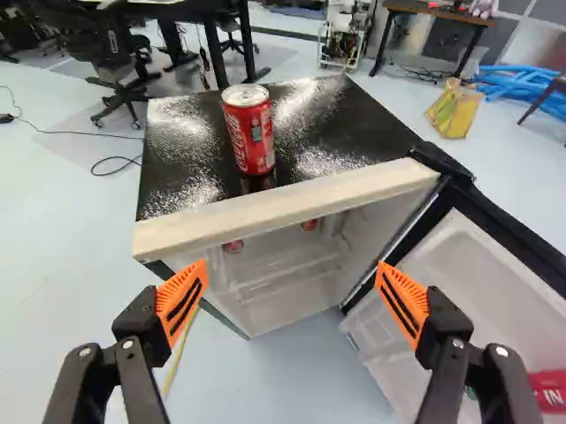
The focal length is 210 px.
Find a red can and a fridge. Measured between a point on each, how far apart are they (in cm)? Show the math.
Red can: pixel (246, 106), depth: about 24.6 cm
Fridge: pixel (413, 212), depth: about 39.9 cm
Gap across the image: about 30.8 cm
Depth gap = 39.9 - 24.6 = 15.3 cm
Straight-line distance = sqrt(gap across the image^2 + depth gap^2) = sqrt(30.8^2 + 15.3^2) = 34.4 cm
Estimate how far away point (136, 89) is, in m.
1.942
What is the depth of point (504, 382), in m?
0.084
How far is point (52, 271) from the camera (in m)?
1.010
